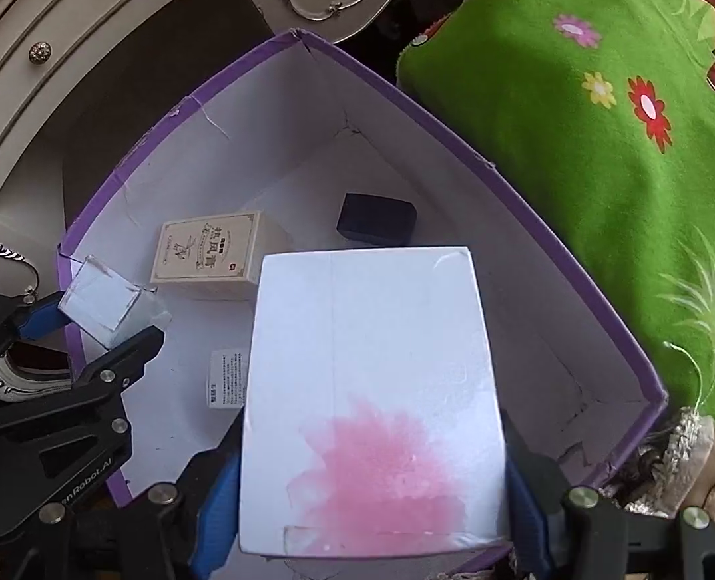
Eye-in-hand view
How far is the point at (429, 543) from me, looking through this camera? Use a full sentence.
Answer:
The camera sees the point at (429, 543) at a depth of 0.077 meters.
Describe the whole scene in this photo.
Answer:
Black and blue robot grippers are working over an open white box with a purple rim, and one holds a white carton with a pink flower-like print close to the camera. Inside the open box are a cream package with dark lettering, a small dark block and other small items. A bright green fabric with flowers on it lies to the right.
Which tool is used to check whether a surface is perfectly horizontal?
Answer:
A spirit level
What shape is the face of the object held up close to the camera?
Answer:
It is roughly rectangular.
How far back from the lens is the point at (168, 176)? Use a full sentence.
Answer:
In camera coordinates, the point at (168, 176) has a depth of 0.279 meters.
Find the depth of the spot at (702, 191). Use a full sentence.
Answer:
Relative to the camera, the spot at (702, 191) sits at a depth of 0.131 meters.
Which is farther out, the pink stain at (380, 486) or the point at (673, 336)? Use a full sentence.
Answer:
Of the pink stain at (380, 486) and the point at (673, 336), the camera is farther from the point at (673, 336).
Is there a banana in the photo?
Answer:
No, there isn't.
